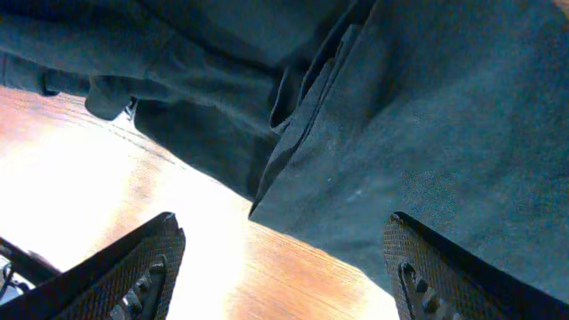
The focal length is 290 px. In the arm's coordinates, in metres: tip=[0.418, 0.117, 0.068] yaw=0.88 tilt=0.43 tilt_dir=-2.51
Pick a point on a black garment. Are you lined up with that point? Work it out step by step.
Black garment: pixel (421, 132)
Where the gripper would land: (325, 200)
Error right in the image ≈ 0.037 m
Error up in the image ≈ 0.036 m
Image right, in the arm's axes = (cos(yaw), sin(yaw)) = (cos(0.88), sin(0.88)) = (0.637, 0.771)
Image up, in the arm's axes = (-sin(yaw), cos(yaw)) = (-0.771, 0.637)
Move = error right × image right + error up × image up = 0.037 × (0.637, 0.771) + 0.036 × (-0.771, 0.637) = (-0.004, 0.051) m
Goal = tip + move = (0.418, 0.117) + (-0.004, 0.051) = (0.414, 0.168) m
Distance to move = √((-0.004)² + 0.051²) = 0.051 m
Lined up (within 0.02 m)? 0.051 ≥ 0.02, so no
